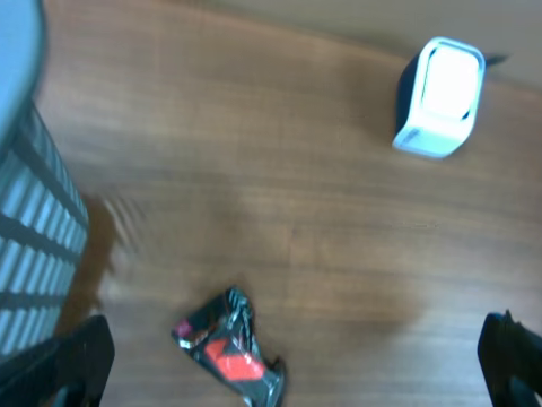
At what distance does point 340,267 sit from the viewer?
0.433 m

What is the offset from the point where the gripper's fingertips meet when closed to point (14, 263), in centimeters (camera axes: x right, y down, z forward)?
(-14.6, -0.1, 11.4)

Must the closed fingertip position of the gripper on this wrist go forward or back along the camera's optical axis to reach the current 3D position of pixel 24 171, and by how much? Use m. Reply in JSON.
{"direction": "forward", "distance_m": 0.094}

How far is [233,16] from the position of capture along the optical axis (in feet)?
1.649

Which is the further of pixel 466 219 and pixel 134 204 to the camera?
pixel 466 219

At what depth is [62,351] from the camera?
7.9 cm

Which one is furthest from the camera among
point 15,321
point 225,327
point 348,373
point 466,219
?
point 466,219

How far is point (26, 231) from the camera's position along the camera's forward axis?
0.701 ft

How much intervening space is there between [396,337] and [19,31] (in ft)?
1.418

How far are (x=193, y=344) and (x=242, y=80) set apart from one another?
32.0 centimetres

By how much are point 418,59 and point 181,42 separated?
30.2 cm

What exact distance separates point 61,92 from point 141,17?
140mm

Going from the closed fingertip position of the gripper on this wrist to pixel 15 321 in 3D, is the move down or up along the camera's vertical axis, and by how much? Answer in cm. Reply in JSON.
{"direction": "down", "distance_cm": 3.8}

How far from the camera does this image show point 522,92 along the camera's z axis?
1.866 feet

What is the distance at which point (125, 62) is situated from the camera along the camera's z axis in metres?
0.455

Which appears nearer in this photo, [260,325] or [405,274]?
[260,325]

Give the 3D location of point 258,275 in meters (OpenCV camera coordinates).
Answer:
(-0.014, 0.080, 0.413)

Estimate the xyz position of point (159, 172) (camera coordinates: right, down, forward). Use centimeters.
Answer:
(-12.5, -3.5, 42.6)

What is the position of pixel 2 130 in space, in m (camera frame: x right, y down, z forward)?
(-0.092, -0.025, 0.132)

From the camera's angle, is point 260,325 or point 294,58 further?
point 294,58

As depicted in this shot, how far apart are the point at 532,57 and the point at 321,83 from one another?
0.327 metres

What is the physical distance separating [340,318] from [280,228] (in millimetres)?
124

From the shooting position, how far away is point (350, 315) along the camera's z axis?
41.9 cm

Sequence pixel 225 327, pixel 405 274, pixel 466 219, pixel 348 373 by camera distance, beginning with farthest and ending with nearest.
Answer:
pixel 466 219 → pixel 405 274 → pixel 348 373 → pixel 225 327

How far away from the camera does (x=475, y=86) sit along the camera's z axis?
0.449m

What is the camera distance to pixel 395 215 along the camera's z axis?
18.31 inches

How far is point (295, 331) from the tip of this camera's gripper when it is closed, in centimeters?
32.8
